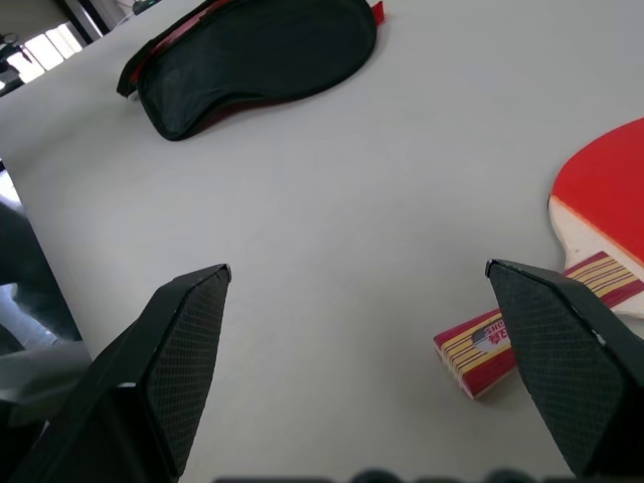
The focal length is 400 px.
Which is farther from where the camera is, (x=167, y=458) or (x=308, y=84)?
(x=308, y=84)

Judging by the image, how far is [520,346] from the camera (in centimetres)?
8.9

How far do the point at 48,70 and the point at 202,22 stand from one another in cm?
31.1

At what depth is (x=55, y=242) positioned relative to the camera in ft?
1.06

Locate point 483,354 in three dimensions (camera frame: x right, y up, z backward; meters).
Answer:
(0.061, -0.041, -0.145)

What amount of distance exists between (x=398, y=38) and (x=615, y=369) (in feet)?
1.13

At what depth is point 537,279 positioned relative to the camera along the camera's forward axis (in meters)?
0.08

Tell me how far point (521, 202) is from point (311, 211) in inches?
4.58

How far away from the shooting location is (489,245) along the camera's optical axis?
193 millimetres

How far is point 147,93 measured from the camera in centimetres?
40.2

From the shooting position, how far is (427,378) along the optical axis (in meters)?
0.16

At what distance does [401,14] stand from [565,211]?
10.48 inches

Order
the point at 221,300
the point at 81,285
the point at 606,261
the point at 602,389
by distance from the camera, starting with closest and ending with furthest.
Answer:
the point at 602,389, the point at 221,300, the point at 606,261, the point at 81,285

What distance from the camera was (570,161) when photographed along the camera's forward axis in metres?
0.20

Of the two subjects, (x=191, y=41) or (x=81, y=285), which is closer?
(x=81, y=285)

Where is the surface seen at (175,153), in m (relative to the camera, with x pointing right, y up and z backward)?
(-0.124, 0.078, -0.347)

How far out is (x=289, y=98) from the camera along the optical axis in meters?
0.33

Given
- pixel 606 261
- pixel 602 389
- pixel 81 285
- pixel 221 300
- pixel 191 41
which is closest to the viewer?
pixel 602 389

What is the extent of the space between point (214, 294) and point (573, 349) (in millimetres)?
73

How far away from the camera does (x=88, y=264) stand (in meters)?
0.29

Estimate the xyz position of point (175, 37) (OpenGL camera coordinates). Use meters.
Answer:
(-0.150, 0.218, -0.419)

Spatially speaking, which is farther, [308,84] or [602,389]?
[308,84]

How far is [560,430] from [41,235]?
0.38m
